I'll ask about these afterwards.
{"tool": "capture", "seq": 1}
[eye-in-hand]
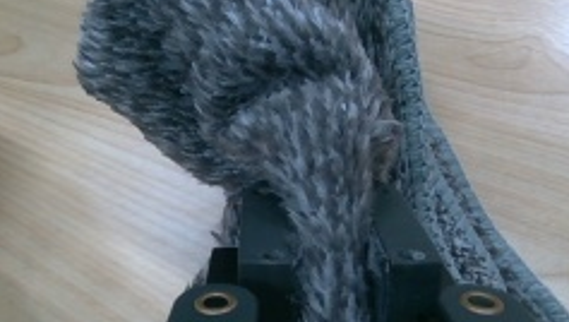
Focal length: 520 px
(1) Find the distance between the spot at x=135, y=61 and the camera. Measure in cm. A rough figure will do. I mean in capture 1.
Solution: 10 cm.
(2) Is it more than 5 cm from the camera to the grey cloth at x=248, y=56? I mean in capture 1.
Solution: Yep.
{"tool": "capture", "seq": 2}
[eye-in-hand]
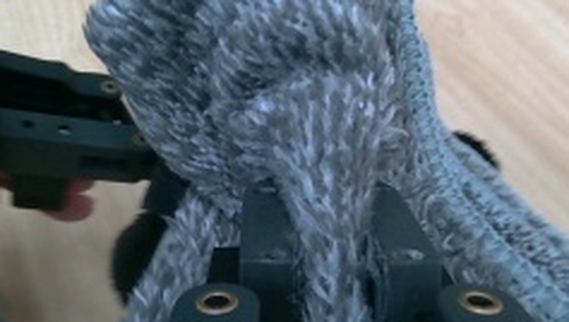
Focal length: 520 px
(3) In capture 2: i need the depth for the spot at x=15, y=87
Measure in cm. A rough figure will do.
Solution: 18 cm.
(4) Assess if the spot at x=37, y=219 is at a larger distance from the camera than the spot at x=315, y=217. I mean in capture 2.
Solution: Yep.
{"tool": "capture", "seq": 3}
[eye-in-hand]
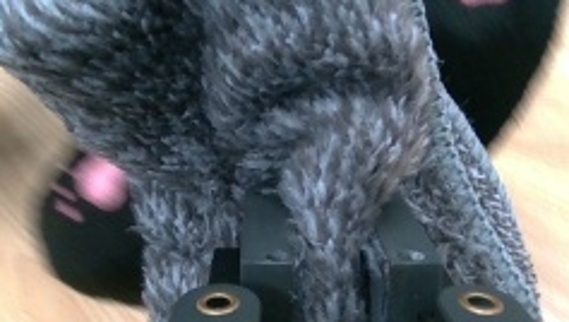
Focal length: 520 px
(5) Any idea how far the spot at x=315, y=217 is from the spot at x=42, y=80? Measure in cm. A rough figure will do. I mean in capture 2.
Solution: 13 cm.
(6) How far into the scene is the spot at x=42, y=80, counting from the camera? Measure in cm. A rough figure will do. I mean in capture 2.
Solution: 18 cm.
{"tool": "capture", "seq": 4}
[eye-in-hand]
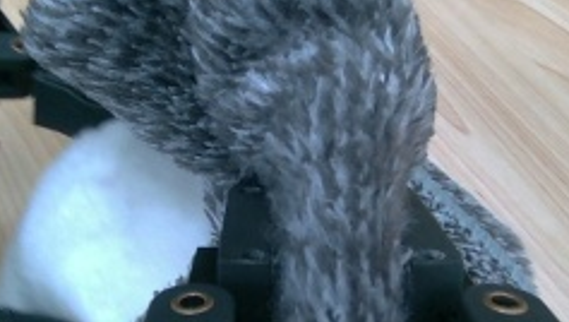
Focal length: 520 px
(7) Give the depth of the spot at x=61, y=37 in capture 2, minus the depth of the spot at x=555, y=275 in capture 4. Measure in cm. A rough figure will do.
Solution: 14 cm.
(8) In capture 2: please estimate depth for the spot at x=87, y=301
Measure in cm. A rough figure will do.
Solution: 24 cm.
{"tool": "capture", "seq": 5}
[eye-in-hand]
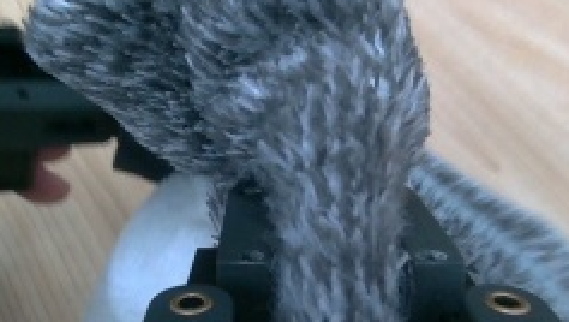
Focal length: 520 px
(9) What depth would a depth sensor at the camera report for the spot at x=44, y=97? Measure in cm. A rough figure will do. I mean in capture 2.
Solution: 18 cm.
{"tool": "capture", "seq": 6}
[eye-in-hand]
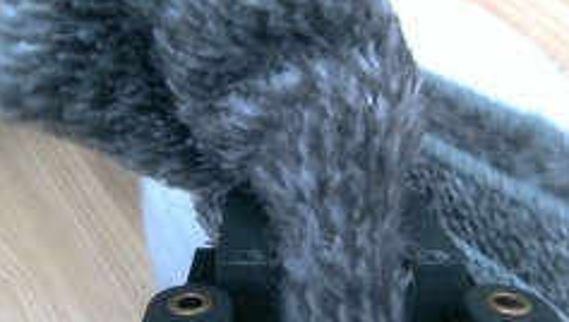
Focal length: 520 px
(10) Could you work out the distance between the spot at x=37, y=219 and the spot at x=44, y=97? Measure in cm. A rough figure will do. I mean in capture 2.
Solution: 11 cm.
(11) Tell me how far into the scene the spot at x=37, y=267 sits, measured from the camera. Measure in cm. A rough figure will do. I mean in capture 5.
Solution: 25 cm.
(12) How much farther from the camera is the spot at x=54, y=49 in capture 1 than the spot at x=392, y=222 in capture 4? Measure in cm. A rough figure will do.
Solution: 15 cm.
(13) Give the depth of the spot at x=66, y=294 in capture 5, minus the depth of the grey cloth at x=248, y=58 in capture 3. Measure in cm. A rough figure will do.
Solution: 16 cm.
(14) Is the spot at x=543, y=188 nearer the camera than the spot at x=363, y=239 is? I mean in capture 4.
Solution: Nope.
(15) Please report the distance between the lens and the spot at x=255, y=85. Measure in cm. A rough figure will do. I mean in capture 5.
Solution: 8 cm.
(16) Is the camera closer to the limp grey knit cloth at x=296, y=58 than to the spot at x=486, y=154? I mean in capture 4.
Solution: Yep.
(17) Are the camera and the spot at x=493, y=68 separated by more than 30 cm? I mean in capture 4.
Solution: Nope.
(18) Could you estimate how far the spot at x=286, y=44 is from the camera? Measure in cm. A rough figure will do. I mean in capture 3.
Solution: 8 cm.
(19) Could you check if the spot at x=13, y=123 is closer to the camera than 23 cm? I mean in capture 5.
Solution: Yep.
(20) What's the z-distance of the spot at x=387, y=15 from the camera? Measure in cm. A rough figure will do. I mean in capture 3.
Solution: 8 cm.
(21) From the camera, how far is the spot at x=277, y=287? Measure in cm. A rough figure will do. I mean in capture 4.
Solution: 8 cm.
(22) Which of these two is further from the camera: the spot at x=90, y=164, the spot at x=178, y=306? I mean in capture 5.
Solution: The spot at x=90, y=164.
